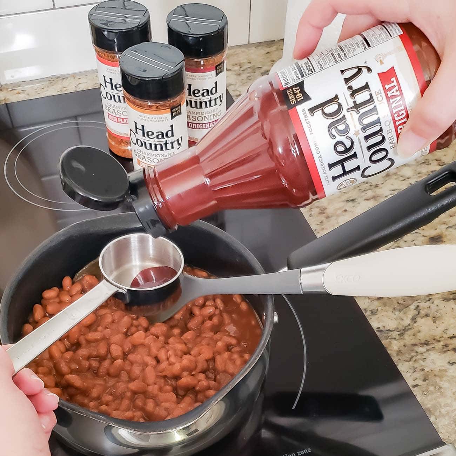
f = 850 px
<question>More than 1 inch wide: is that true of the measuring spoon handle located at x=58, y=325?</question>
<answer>No</answer>
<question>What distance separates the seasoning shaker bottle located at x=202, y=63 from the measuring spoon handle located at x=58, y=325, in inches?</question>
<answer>11.2 inches</answer>
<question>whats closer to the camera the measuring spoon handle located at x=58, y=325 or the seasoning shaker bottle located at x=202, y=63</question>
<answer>The measuring spoon handle</answer>
